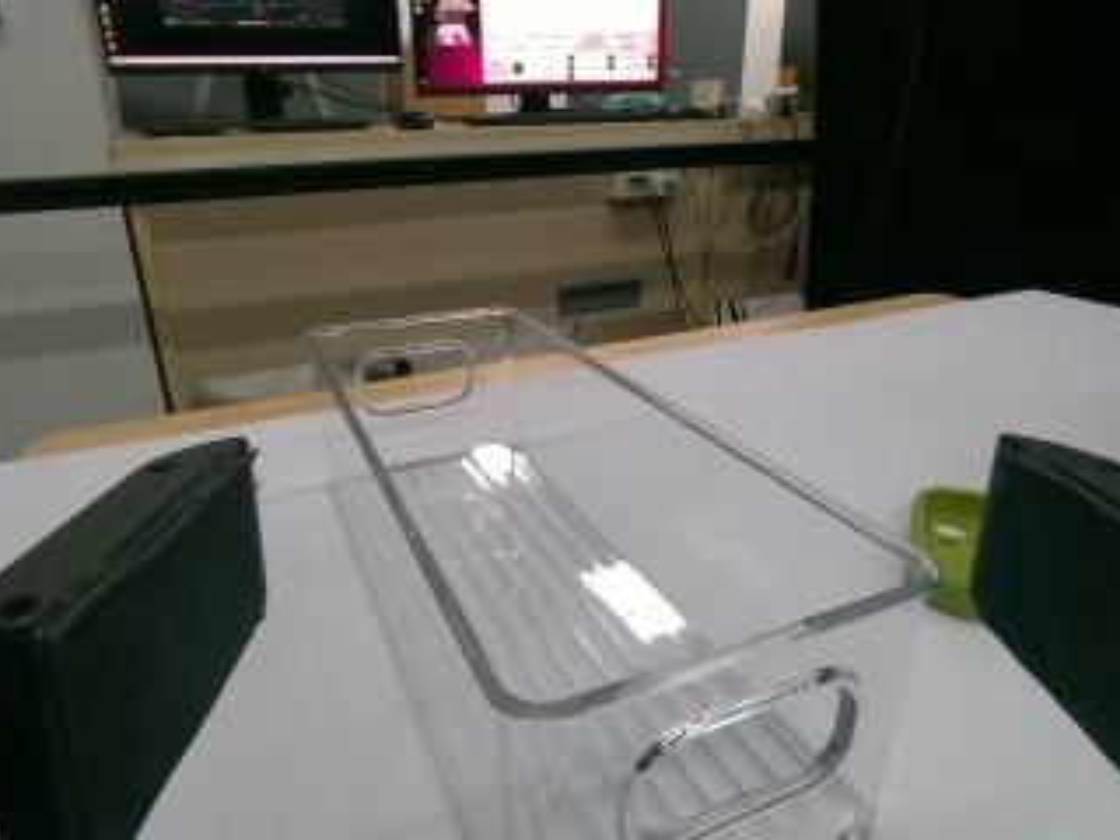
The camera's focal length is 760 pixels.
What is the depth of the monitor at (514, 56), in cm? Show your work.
Actual size ≈ 62.6 cm
Edge pixels: (414, 56), (663, 56)
Size in pixels = 663 - 414 = 249 px
Depth = focal length * actual size / size in pixels = 760 * 62.6 / 249 = 191.1 cm
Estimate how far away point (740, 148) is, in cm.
134.9
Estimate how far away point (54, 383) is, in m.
1.289
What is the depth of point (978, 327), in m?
0.570
